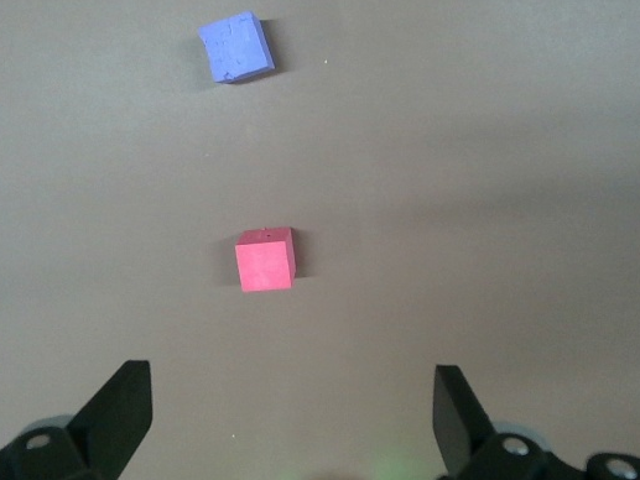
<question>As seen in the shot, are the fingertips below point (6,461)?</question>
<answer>No.</answer>
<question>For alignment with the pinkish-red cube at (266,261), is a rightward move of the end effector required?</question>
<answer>No</answer>
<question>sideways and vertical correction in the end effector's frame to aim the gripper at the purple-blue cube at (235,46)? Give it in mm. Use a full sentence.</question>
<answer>To line the gripper up with the purple-blue cube at (235,46) in its own frame, it should move 83 mm to the left and 205 mm up.</answer>
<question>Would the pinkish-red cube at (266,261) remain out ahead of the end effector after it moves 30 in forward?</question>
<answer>No</answer>
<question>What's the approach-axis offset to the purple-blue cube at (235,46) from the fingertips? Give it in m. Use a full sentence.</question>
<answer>Counting only the direction the gripper points, the purple-blue cube at (235,46) is ahead of the jaw tips by 0.362 m.</answer>
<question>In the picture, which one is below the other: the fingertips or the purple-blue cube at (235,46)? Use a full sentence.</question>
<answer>In the picture, the fingertips are below the purple-blue cube at (235,46).</answer>
